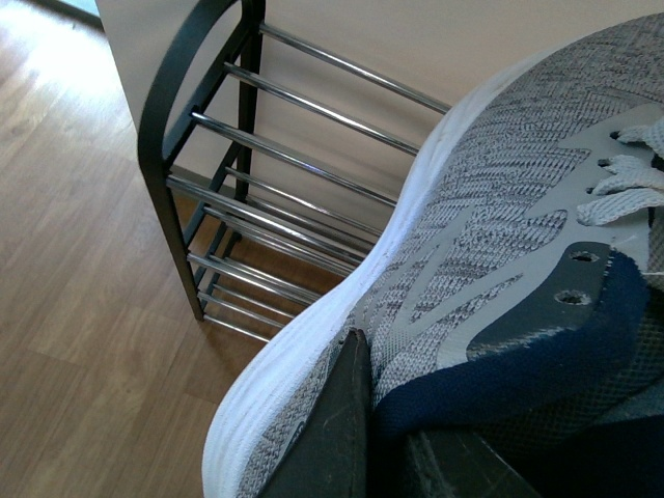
Prompt: Taking 0.07 metres as the threshold, is the spot at pixel (602, 215) beyond it from the camera?
Response: Yes

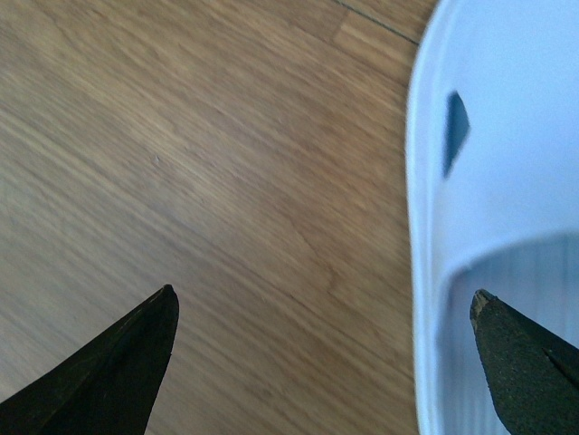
Prompt: Taking 0.093 metres as the threshold, is the spot at pixel (191, 116) beyond it from the camera?
Response: Yes

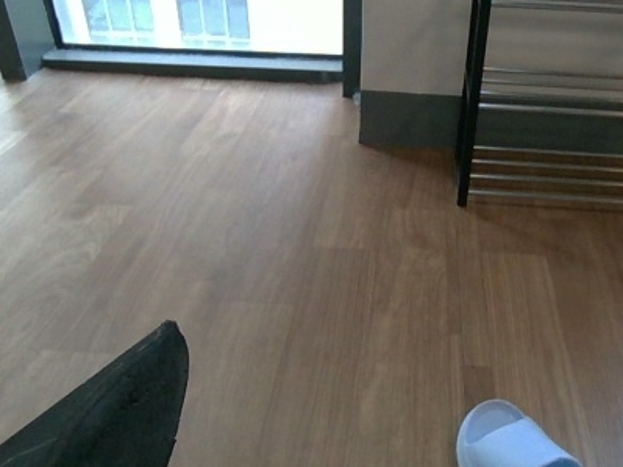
Prompt: Taking 2 metres as the threshold, is the spot at pixel (419, 297) beyond it from the camera?
Response: No

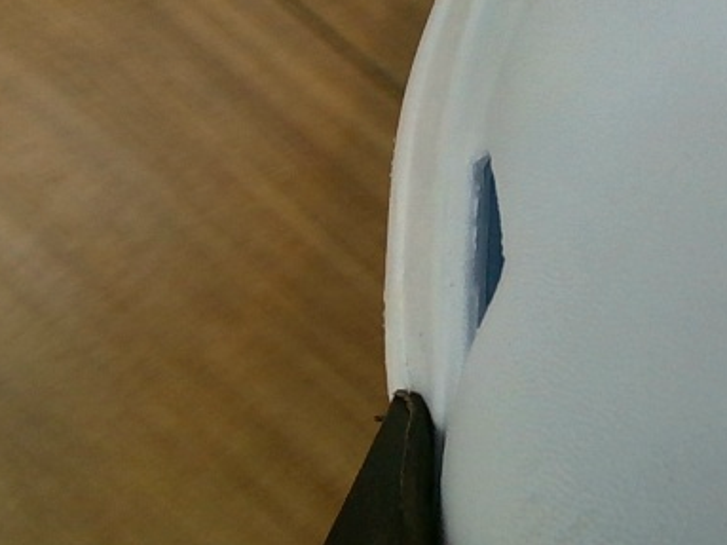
Prompt: Taking 0.06 metres as the threshold, is the spot at pixel (652, 37) beyond it from the camera?
Response: Yes

